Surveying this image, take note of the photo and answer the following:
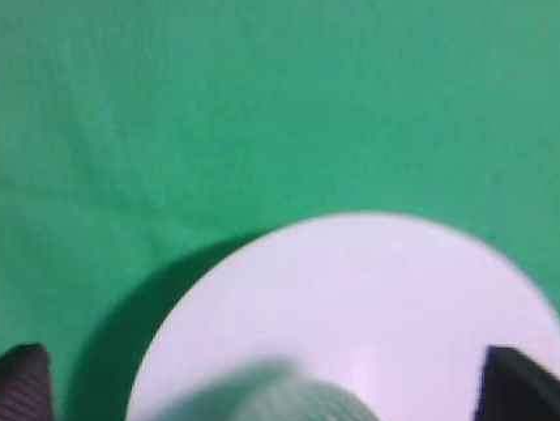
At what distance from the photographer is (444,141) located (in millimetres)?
178

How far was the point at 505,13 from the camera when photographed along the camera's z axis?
17.7 cm

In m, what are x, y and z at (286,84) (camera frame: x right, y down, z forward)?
(0.002, -0.035, 0.182)

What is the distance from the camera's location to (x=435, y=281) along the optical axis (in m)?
0.170

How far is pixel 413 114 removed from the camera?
0.587ft

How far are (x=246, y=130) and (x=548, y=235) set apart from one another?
0.087 m

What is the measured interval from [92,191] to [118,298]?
0.032 m

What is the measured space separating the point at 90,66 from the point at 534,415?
0.147 meters

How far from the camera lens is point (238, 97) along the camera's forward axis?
183 mm

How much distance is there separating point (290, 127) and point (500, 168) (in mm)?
58

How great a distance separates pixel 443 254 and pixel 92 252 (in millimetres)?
99

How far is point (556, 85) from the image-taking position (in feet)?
0.577

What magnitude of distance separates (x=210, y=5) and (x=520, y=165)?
96 mm

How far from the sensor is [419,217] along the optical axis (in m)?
0.179

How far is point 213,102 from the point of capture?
183 mm

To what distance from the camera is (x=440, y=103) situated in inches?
7.02

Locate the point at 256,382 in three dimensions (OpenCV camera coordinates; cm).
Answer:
(-0.6, 4.6, 17.2)

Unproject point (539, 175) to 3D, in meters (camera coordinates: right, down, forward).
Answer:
(0.070, -0.009, 0.177)
